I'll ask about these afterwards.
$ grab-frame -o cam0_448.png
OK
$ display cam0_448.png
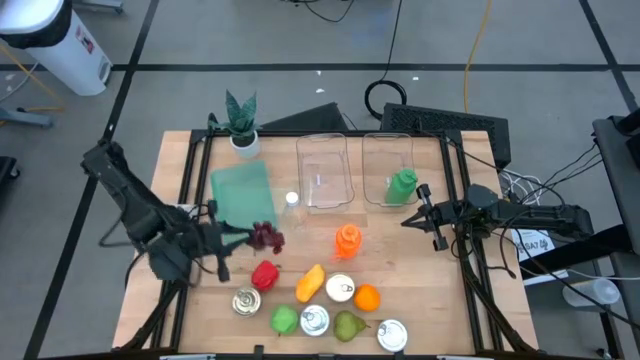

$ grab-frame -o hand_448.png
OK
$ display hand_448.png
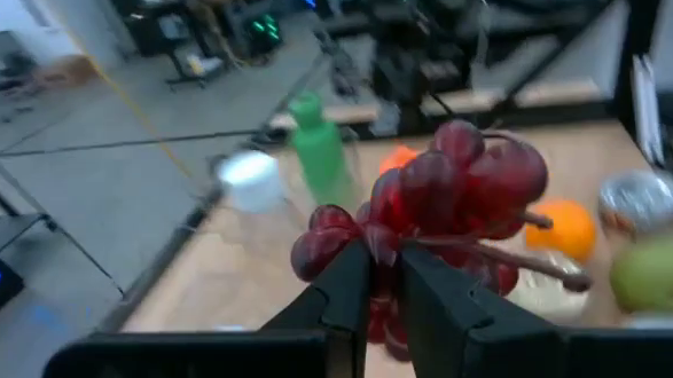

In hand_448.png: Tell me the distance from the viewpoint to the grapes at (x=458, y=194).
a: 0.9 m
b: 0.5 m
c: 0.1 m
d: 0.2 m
c: 0.1 m
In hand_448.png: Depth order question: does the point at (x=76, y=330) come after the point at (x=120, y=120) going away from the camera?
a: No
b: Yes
a: No
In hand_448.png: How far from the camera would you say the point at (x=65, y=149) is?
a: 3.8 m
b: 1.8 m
a: 3.8 m
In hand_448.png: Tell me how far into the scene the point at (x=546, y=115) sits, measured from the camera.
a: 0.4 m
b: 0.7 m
b: 0.7 m
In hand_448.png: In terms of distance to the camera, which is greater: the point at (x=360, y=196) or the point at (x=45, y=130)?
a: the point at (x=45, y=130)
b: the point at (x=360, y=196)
a: the point at (x=45, y=130)
